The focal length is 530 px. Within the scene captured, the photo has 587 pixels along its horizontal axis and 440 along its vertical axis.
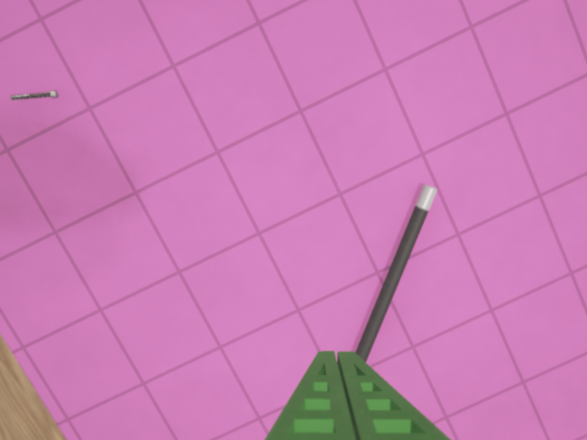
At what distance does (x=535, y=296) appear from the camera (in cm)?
33.1

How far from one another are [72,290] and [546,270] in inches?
11.43

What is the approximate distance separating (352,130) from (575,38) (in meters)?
0.138

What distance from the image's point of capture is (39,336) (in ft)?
1.081

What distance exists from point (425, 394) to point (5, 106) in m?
0.306

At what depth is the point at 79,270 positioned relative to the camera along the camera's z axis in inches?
12.70

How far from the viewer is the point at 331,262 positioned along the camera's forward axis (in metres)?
0.325

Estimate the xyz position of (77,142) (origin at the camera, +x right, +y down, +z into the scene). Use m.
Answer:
(-0.124, -0.045, 0.309)

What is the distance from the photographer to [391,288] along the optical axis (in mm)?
319

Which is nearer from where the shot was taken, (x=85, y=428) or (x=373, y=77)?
(x=373, y=77)

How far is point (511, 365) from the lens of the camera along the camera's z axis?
0.339 m

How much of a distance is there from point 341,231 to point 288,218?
0.106 feet

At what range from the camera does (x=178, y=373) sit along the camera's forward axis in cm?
33.6

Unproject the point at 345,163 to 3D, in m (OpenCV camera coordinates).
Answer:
(0.031, -0.033, 0.314)

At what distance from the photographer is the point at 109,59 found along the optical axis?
11.85 inches

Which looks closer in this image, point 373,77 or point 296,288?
point 373,77
